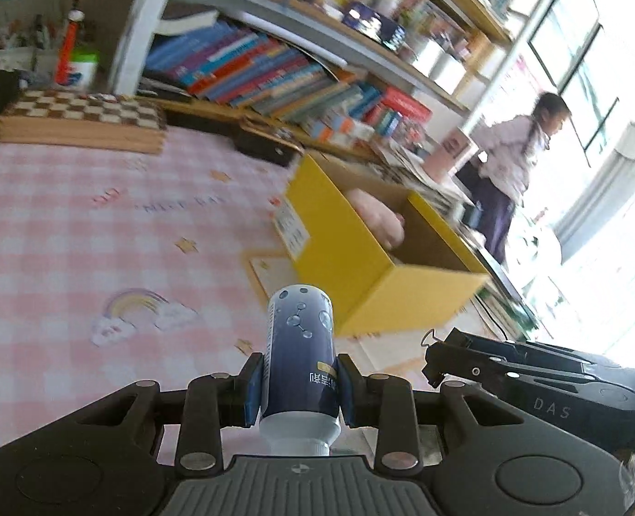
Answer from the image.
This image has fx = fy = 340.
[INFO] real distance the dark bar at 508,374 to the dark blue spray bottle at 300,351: 0.112 m
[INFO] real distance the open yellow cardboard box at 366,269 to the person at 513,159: 1.304 m
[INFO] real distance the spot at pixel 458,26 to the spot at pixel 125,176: 0.969 m
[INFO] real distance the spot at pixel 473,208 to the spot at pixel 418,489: 0.984 m
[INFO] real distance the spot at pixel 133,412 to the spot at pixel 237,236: 0.378 m
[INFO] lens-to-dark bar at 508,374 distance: 0.152 m
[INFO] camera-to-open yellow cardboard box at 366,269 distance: 0.345 m
